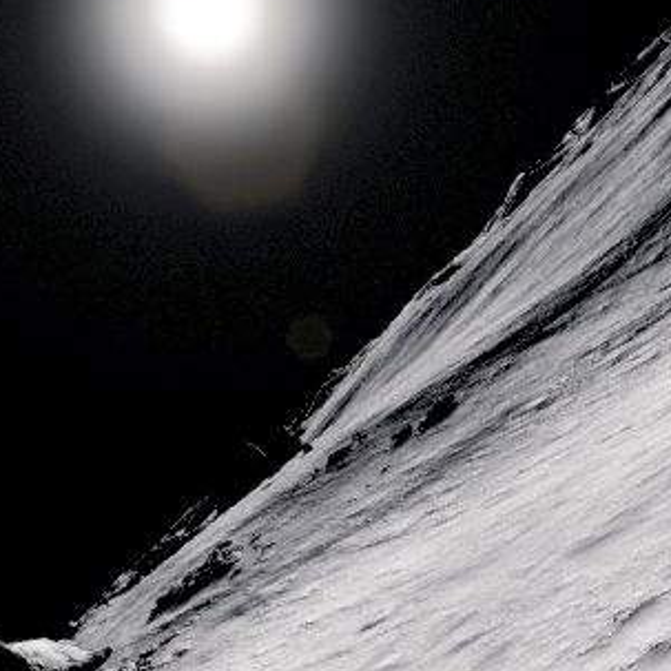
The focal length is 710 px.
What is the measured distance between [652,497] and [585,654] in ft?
13.6

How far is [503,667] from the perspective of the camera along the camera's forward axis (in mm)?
7575

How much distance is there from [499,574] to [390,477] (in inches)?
874

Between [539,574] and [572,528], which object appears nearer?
[539,574]

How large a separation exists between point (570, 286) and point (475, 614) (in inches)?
1544

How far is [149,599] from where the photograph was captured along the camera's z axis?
4192 centimetres

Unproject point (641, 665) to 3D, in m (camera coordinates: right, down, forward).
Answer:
(2.57, 2.80, 5.62)

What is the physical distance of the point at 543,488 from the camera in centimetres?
1627

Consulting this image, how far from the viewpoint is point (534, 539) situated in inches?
489

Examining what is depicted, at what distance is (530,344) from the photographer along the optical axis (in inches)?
1622

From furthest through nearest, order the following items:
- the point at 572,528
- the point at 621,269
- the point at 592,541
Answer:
the point at 621,269, the point at 572,528, the point at 592,541

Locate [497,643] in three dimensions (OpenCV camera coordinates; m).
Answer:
(2.04, 3.92, 8.48)

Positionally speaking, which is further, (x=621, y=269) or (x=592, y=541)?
(x=621, y=269)

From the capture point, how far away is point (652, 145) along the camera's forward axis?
74.5 meters

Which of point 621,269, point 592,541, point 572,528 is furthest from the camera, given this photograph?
point 621,269

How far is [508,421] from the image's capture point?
29898 mm

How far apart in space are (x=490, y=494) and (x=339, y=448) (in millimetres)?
28646

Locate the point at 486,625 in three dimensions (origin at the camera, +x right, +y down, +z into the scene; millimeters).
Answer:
(2099, 4079, 9388)

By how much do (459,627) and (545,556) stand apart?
5.96 ft

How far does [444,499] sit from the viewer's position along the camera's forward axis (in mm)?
24117

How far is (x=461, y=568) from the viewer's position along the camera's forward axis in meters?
13.9

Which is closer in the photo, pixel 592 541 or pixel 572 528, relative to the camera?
pixel 592 541

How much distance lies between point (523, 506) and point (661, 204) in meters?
37.1
